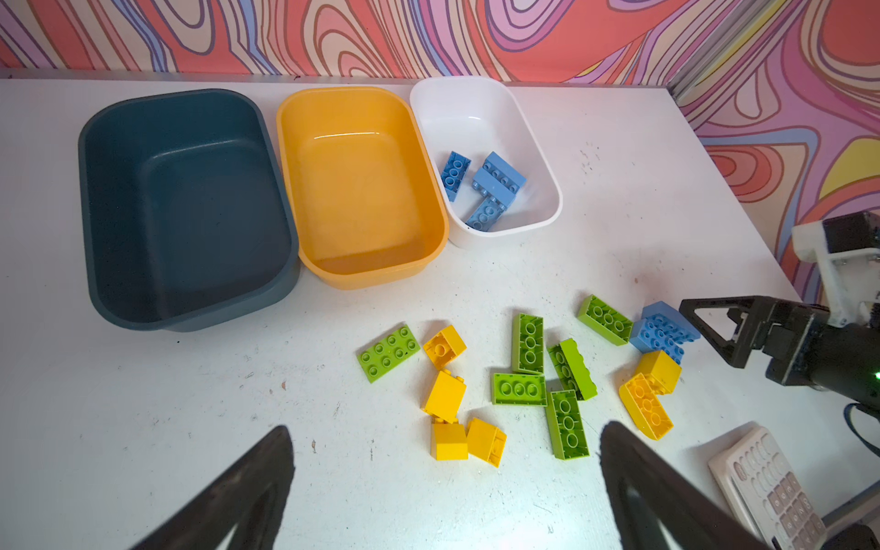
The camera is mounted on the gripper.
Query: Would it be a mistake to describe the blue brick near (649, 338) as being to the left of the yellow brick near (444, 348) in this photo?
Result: Yes
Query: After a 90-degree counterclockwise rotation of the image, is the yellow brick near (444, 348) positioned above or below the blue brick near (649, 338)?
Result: Below
